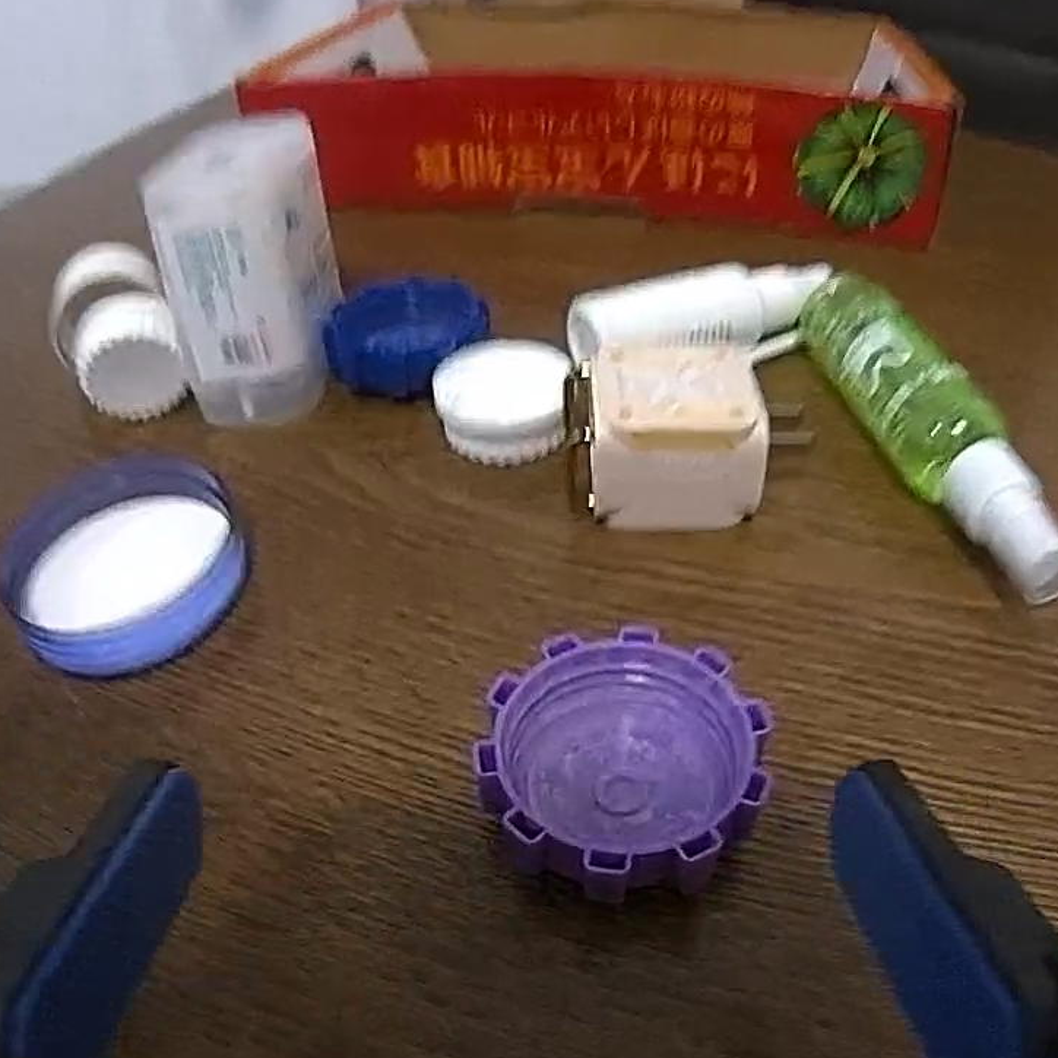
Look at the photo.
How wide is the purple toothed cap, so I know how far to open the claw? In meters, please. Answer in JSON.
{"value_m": 0.051}
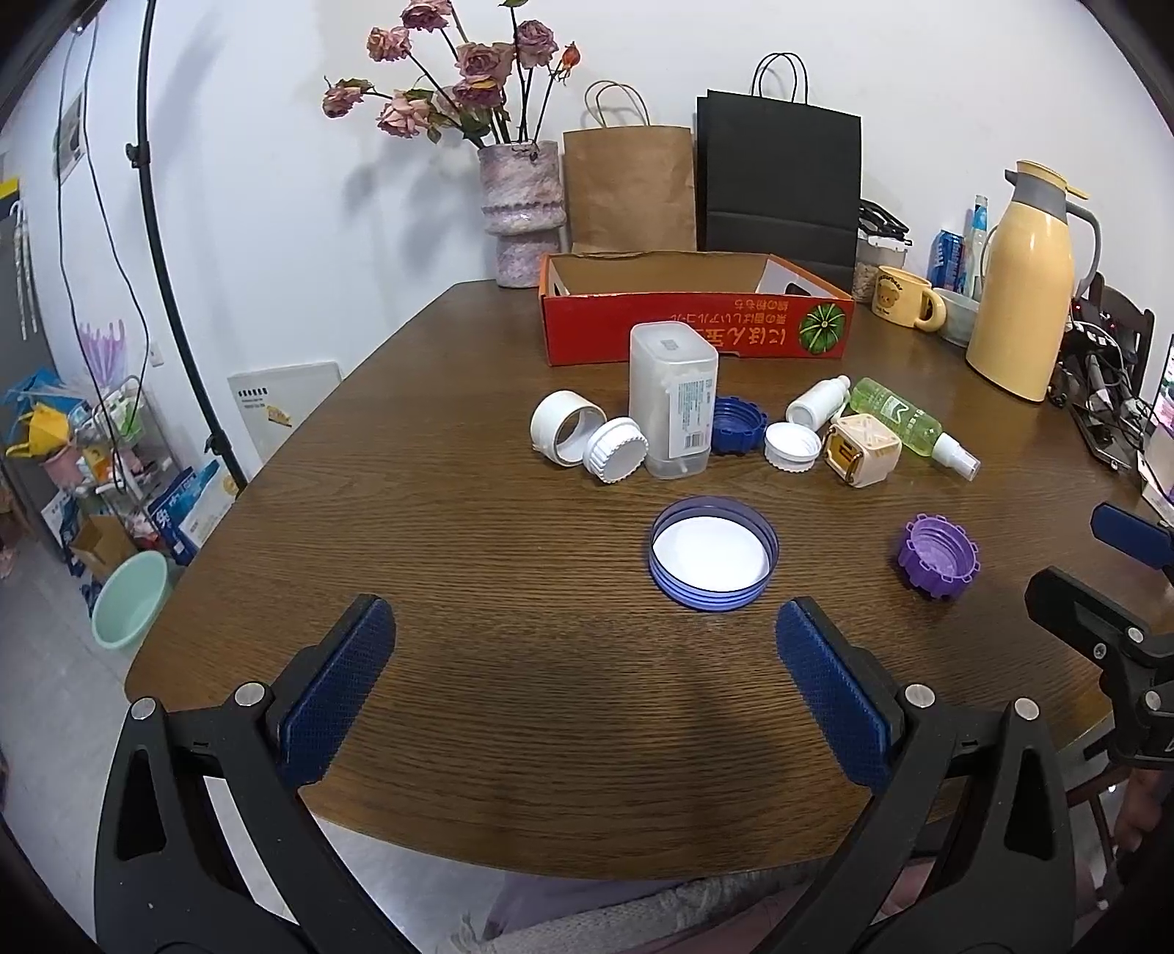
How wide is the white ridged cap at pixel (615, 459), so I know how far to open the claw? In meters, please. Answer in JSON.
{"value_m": 0.038}
